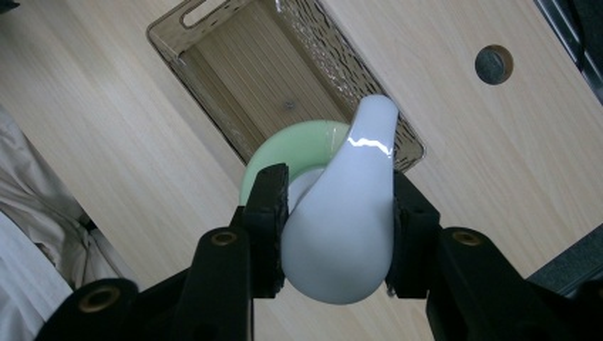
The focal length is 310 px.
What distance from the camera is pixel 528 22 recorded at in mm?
382

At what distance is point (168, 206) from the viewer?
1.230ft

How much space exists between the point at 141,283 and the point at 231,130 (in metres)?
0.23

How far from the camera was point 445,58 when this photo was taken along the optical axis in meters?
0.38

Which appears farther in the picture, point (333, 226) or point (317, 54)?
point (317, 54)

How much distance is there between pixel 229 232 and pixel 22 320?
1.558ft

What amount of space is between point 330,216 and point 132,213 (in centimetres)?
35.9

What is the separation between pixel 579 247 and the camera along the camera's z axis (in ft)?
3.47

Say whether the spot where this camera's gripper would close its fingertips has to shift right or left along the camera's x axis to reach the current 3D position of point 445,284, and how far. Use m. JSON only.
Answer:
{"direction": "right", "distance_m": 0.022}

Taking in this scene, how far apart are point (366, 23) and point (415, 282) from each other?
0.36 metres

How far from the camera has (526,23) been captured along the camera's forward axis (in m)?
0.38

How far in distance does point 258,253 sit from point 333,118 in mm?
314

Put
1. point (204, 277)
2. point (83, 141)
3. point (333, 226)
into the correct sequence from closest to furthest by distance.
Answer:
point (204, 277)
point (333, 226)
point (83, 141)

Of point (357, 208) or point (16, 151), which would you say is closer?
point (357, 208)

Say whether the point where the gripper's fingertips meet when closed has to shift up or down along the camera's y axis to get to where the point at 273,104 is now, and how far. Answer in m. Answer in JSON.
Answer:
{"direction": "up", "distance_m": 0.086}

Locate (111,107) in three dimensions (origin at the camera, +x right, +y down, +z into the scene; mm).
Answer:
(-227, -75, 368)

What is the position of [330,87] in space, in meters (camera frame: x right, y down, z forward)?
(0.036, -0.101, 0.376)

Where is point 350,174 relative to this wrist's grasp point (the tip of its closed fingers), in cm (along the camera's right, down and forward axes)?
(0.6, -0.5, -2.0)

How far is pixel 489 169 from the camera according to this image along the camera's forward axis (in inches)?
15.25

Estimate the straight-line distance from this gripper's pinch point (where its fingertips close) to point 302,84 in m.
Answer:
0.28

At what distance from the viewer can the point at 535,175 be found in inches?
15.35

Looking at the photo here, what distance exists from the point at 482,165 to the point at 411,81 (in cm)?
13.9

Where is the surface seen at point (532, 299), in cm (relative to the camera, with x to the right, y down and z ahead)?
(4.0, 2.2, 5.2)

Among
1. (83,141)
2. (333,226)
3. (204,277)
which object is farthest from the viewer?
(83,141)

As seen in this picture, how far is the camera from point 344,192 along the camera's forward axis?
0.294ft

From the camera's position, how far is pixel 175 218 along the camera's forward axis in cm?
37.6
